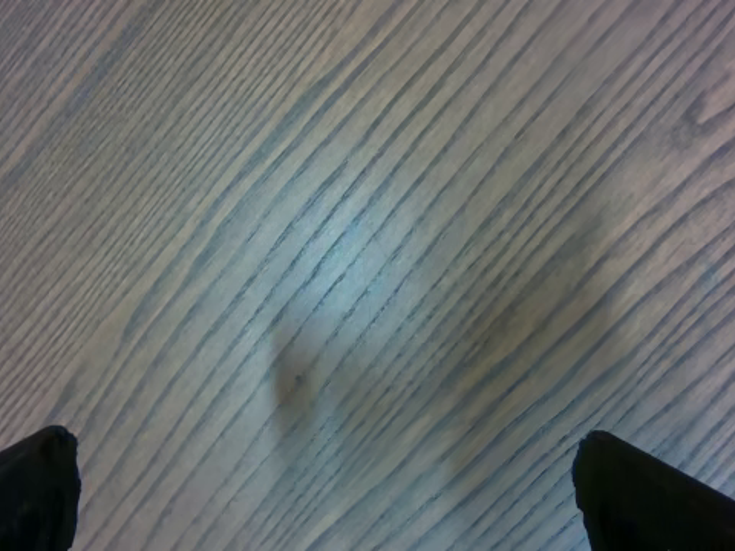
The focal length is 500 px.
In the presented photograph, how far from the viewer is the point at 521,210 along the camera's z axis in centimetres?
19.2

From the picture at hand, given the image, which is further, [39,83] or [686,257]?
[39,83]

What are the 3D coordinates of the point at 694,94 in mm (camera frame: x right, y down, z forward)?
(119, -66, 187)

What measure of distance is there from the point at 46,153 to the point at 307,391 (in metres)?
0.157

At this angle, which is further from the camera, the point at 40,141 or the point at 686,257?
the point at 40,141

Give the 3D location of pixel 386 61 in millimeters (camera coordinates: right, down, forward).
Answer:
(7, -85, 198)

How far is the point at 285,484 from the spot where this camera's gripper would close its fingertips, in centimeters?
11.8

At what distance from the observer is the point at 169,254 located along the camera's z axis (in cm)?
20.6

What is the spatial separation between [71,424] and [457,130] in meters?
0.205

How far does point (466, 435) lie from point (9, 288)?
208 mm

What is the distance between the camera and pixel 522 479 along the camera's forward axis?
0.190 metres

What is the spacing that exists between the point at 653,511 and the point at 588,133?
14.9 centimetres

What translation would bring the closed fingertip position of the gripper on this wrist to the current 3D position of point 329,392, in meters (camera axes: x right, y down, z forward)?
(-0.009, 0.012, 0.103)

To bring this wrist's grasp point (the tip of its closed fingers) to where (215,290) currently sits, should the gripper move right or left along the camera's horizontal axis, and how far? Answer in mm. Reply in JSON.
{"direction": "left", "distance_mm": 58}

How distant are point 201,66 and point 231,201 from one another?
60mm

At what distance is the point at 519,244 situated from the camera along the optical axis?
19.2 cm

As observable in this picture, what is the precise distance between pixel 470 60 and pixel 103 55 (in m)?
0.158

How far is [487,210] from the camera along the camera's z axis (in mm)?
193

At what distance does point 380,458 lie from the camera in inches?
7.68

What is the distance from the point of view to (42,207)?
21.3cm

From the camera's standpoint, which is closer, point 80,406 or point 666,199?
point 666,199

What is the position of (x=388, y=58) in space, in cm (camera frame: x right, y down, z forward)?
(0.8, -8.6, 19.8)

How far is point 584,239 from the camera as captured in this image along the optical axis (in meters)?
0.189

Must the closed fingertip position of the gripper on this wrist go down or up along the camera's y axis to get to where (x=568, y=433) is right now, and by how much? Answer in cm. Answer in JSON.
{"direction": "down", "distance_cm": 2.4}

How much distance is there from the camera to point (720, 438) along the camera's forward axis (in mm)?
183
